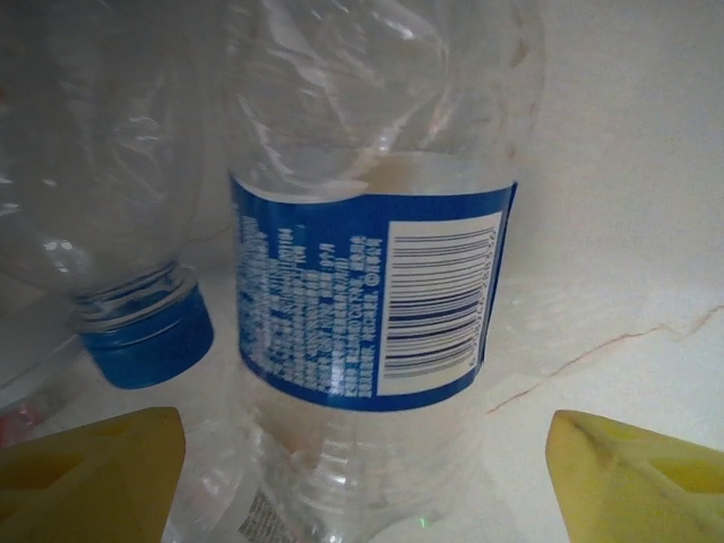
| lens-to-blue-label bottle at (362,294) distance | 7 centimeters |
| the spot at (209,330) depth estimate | 12 centimeters |
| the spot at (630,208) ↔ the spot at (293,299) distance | 10 centimeters |
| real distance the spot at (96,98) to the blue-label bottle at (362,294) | 10 centimeters |
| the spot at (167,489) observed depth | 9 centimeters |
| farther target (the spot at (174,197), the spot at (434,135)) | The spot at (174,197) |
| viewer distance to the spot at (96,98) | 12 centimeters |
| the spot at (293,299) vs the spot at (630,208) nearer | The spot at (293,299) |
